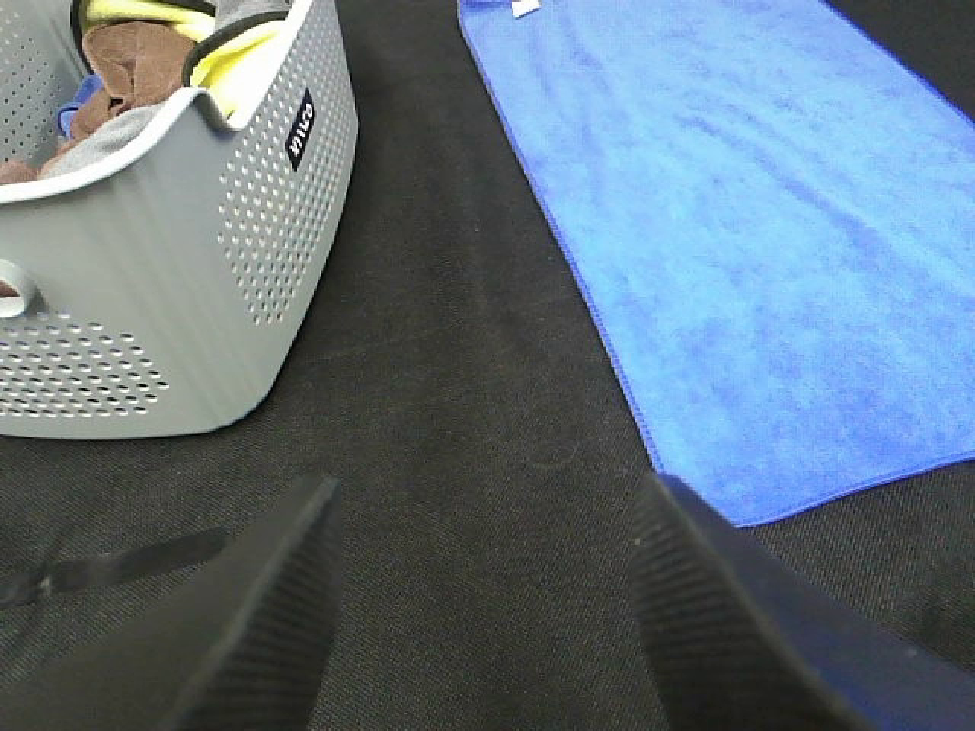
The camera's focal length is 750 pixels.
sideways move to the dark label located at <296, 145>:
left 10.8 cm
forward distance from the gripper tips along the approach axis to the dark label located at <296, 145>:
36.3 cm
Tool tip up/down in camera frame to the dark label located at <296, 145>:
up
